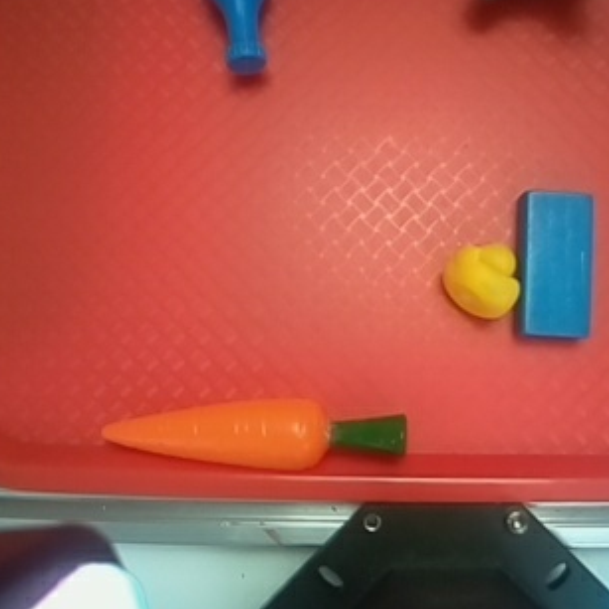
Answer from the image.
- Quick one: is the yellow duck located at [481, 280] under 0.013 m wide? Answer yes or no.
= No
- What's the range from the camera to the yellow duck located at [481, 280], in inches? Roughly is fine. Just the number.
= 10
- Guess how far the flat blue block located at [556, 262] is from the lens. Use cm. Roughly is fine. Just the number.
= 27
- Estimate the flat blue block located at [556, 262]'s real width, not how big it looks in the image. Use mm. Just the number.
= 32
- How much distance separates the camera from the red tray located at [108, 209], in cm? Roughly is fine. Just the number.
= 28
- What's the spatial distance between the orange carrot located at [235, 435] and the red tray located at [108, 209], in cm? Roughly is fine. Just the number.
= 12
